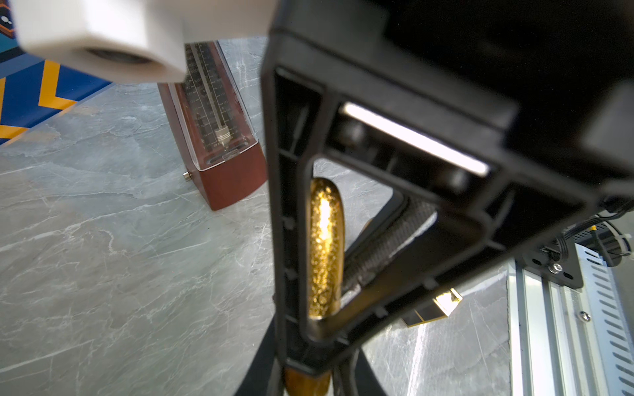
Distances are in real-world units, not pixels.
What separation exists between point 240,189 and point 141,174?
0.15m

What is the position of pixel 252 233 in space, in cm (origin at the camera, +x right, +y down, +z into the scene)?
(-7.3, 4.7, 28.3)

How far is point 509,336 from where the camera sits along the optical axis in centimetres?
24.2

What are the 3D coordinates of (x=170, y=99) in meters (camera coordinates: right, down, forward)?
(-0.128, -0.082, 0.205)

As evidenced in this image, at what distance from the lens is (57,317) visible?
0.724 ft

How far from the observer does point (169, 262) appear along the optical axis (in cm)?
25.7

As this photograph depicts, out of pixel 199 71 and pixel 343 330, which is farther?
pixel 199 71

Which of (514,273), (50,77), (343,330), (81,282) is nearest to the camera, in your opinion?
(343,330)

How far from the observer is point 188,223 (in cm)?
28.3

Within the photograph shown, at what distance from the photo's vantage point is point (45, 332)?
0.701 feet

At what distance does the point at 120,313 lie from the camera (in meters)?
0.23

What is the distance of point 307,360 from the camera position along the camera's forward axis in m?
0.07

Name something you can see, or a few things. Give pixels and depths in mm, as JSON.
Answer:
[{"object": "brown metronome", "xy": [212, 137], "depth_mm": 242}]

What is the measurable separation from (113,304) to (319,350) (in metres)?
0.27

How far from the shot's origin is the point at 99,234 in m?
0.27

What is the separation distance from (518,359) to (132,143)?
0.56 metres

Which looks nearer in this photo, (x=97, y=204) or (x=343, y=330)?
(x=343, y=330)

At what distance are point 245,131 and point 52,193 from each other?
0.900 feet
